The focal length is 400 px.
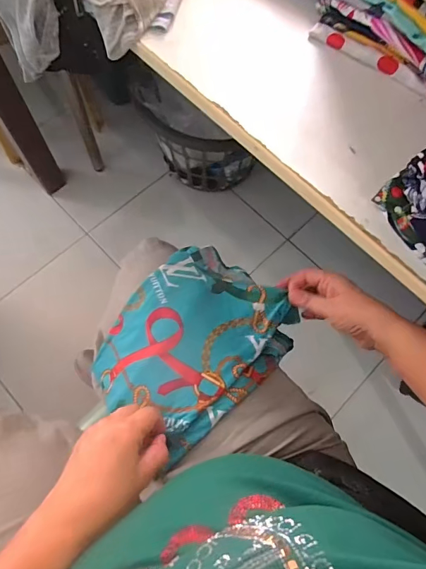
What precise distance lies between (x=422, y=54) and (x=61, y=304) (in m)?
0.93

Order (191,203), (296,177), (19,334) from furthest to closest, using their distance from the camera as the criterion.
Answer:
1. (191,203)
2. (19,334)
3. (296,177)

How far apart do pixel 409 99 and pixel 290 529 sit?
0.43m

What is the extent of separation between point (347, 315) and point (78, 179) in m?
0.97

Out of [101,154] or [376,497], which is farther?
[101,154]

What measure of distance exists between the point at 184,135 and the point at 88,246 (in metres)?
0.40

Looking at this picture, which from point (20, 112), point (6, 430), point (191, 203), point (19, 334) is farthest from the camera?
point (191, 203)

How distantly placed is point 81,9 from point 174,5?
110mm

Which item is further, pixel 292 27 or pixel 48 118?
pixel 48 118

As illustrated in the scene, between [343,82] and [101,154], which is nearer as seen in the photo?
[343,82]

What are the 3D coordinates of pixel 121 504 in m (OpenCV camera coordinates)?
(-0.078, 0.189, 0.343)

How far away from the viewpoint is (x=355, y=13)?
1.391 ft

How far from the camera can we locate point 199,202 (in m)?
1.12

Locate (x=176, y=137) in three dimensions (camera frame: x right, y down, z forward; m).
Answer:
(-0.086, -0.347, 0.941)

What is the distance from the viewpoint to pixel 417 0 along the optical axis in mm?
374

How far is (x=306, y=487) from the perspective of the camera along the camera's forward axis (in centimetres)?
30.9

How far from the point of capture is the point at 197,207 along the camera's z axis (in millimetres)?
1115

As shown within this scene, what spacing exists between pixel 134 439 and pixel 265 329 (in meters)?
0.19

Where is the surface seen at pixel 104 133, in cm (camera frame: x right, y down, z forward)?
(-32.4, -44.8, 118.8)

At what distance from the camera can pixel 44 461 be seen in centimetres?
46.6

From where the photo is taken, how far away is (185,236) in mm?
1086

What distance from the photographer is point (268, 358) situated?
0.47 metres

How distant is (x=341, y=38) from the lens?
43.6 cm
